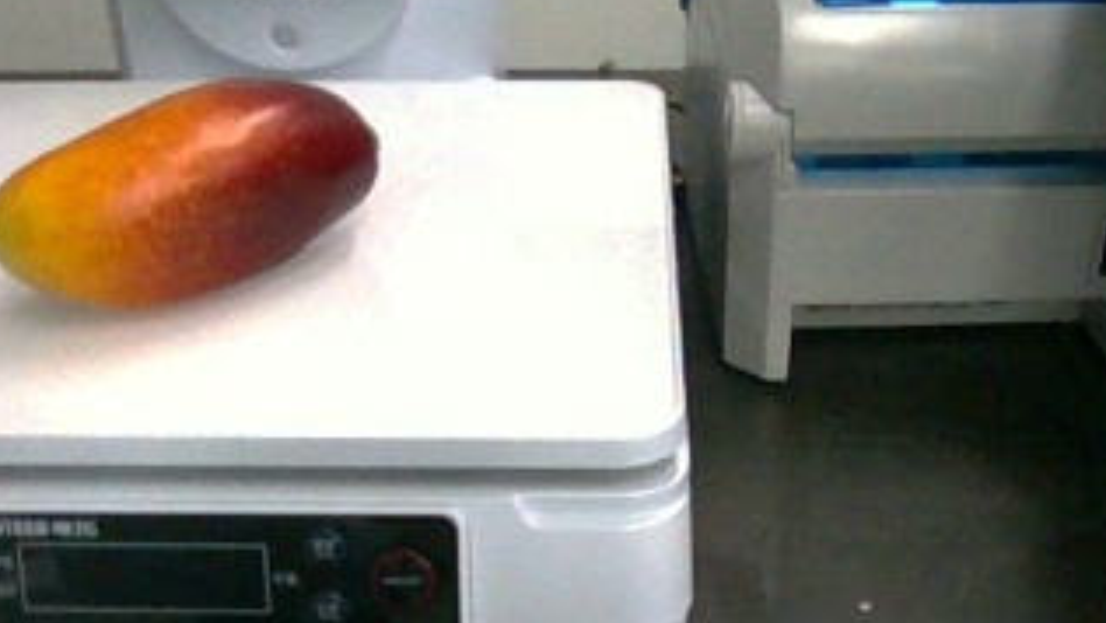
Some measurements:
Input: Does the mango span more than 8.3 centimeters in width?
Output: nope
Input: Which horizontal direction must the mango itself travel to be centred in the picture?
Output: right
